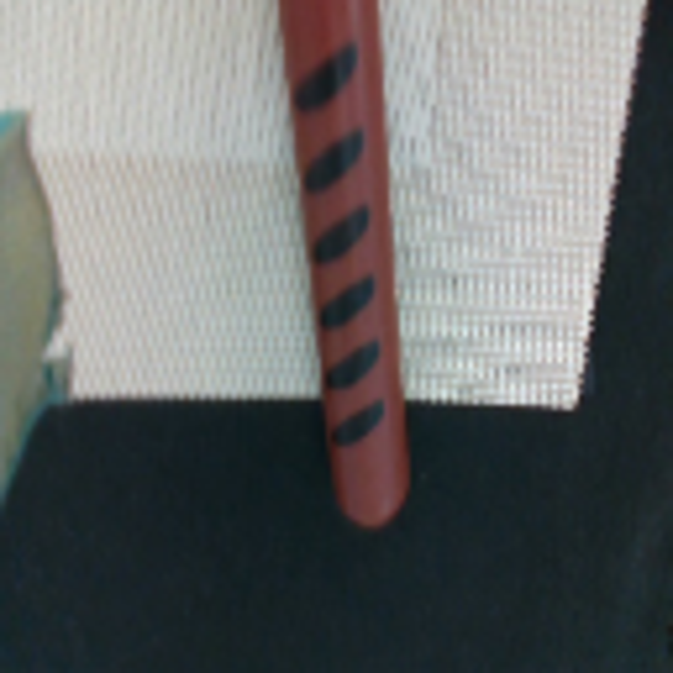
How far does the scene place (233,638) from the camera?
15.3 centimetres

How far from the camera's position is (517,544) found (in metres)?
0.15

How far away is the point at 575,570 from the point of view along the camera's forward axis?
0.489 feet

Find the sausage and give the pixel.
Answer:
(349,265)

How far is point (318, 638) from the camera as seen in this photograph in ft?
0.50

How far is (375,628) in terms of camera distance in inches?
6.01

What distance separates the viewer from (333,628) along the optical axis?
15.2 cm

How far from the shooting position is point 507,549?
14.8cm

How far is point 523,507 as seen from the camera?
0.14 meters
